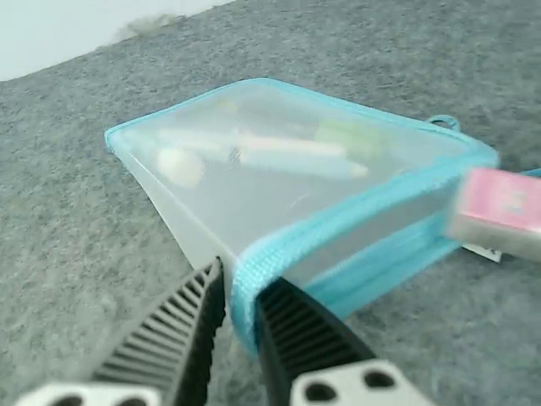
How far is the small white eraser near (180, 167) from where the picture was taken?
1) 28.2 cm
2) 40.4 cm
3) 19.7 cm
3
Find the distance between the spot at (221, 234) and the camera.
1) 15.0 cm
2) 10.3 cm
1
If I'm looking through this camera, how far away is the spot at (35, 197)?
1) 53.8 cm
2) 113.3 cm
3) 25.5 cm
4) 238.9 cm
3
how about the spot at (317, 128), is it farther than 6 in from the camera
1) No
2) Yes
2
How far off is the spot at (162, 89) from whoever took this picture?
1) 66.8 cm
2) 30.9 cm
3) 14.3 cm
2
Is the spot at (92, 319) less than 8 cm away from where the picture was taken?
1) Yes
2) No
2
